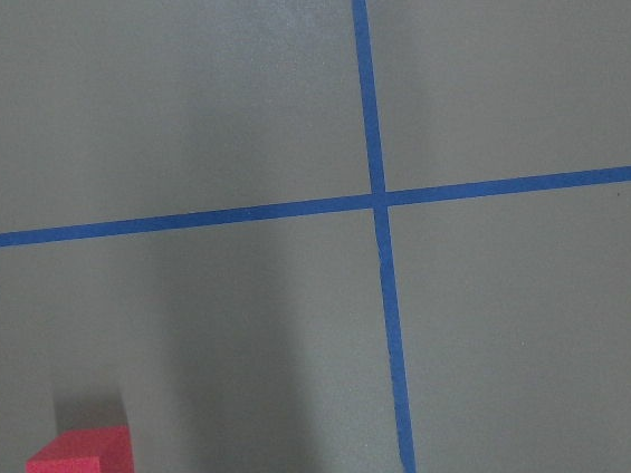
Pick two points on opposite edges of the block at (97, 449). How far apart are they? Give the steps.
Actual span: about 5.8 cm
Endpoints: (42, 449), (131, 449)
Span in pixels = 131 - 42 = 89 px
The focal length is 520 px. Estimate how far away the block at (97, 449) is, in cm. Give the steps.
Depth = focal length * actual span / span in pixels = 520 * 5.8 / 89 = 33.9 cm
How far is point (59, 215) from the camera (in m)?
0.38
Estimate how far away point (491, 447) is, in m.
0.36
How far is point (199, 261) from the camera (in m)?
0.38
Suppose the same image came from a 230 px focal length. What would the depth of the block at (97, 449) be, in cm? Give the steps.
Depth = focal length * actual span / span in pixels = 230 * 5.8 / 89 = 15.0 cm
